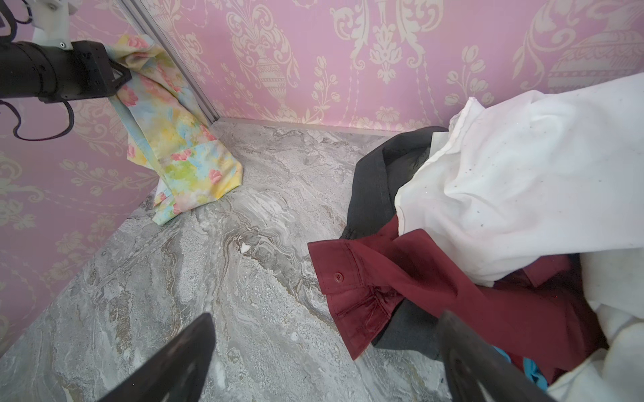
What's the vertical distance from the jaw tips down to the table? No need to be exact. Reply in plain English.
To bring its tips level with the table, the hand must descend 24 cm.

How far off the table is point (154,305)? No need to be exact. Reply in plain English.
Point (154,305) is 0 cm above the table.

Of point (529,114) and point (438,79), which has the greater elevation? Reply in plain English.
Of point (529,114) and point (438,79), point (529,114) is higher.

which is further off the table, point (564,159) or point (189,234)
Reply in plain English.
The one that's higher is point (564,159).

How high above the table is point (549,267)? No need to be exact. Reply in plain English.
Point (549,267) is 10 cm above the table.

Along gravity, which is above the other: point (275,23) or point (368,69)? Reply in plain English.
The one that's higher is point (275,23).

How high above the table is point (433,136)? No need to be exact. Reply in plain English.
Point (433,136) is 6 cm above the table.

